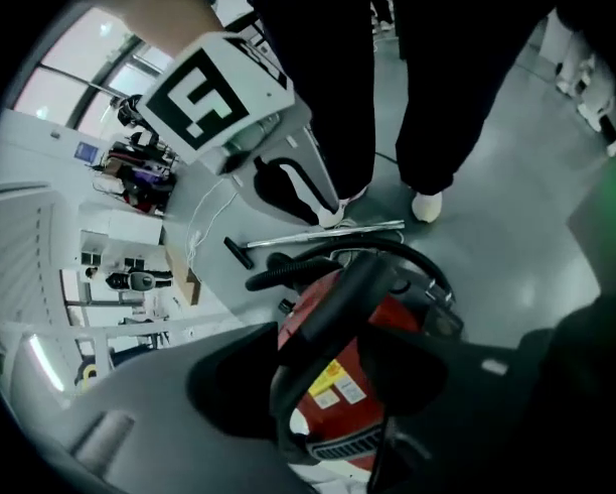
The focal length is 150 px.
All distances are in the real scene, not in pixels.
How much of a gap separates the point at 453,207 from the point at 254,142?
1.622 ft

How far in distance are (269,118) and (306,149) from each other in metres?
0.038

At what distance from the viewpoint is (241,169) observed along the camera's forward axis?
11.0 cm

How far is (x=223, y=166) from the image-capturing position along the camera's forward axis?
100 mm

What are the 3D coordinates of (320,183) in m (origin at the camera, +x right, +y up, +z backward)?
(0.011, 0.058, -0.132)

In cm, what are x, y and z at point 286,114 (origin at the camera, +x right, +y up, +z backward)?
(-1.5, 8.6, -8.0)

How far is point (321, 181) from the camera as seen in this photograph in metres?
0.131

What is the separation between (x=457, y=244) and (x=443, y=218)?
8.0 cm

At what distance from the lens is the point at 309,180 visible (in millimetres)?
130

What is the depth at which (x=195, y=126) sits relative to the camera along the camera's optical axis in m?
0.065

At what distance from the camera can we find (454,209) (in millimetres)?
310

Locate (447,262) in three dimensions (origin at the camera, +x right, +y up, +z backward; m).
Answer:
(0.353, -0.039, -0.299)

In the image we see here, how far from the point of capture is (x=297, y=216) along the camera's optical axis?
0.174 metres

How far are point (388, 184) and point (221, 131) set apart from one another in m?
0.461

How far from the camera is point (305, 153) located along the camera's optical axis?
0.363 ft

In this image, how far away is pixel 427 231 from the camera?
1.102ft

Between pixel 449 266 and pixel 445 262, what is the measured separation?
0.015m
